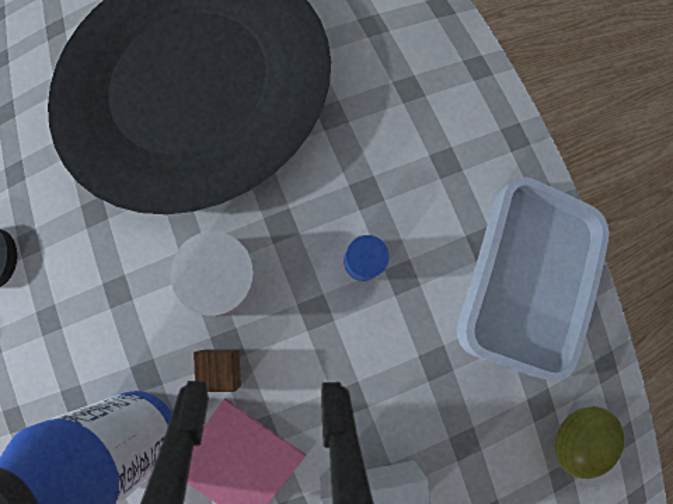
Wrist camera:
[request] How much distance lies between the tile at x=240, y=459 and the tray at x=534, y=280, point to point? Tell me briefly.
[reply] Just about 19.7 centimeters.
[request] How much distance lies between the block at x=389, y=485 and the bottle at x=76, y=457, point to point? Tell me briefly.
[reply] Just about 14.7 centimeters.
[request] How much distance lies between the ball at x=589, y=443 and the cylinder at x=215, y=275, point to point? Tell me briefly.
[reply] Just about 21.8 centimeters.
